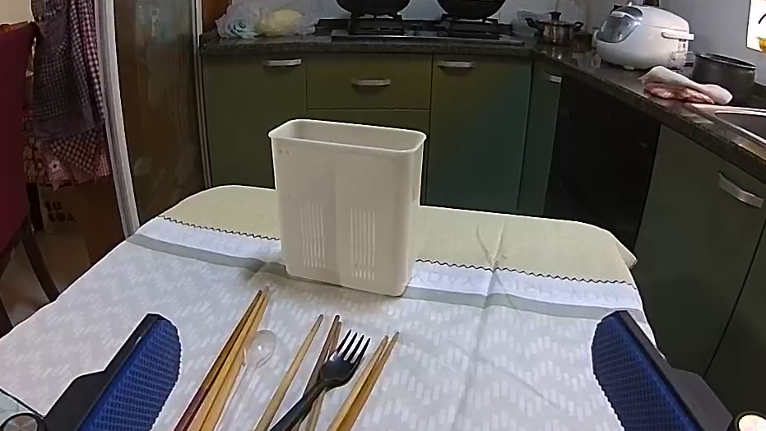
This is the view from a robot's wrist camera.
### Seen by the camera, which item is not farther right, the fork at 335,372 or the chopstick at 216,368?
the chopstick

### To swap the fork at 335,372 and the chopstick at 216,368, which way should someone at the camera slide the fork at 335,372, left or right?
left

